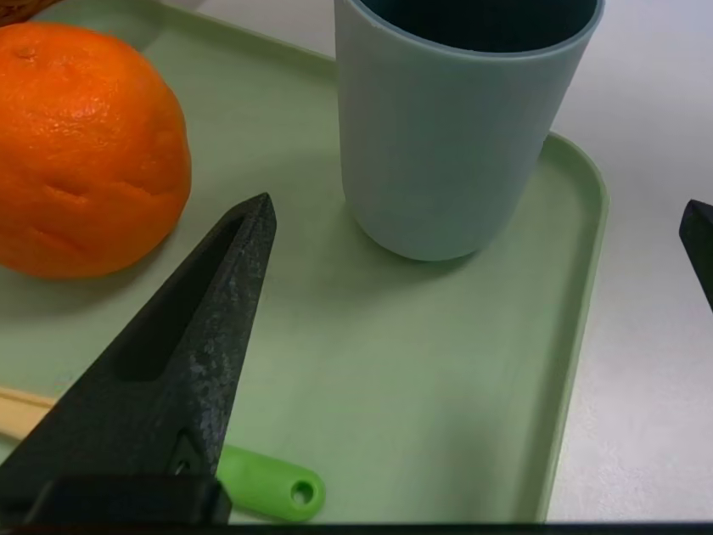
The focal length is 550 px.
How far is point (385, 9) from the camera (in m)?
0.179
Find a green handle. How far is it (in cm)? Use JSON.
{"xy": [270, 486], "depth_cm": 15.6}
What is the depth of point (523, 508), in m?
0.168
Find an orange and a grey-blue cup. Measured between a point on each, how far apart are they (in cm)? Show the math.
Orange: at (52, 149), depth ≈ 14.2 cm
Grey-blue cup: at (451, 111), depth ≈ 14.0 cm
Gap in the image plane ≈ 10.5 cm
Depth gap = 14.2 − 14.0 = 0.2 cm
Total distance = √(gap in the image plane² + depth gap²) = √(10.5² + 0.2²) = 10.5 cm
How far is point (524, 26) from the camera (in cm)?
17.8
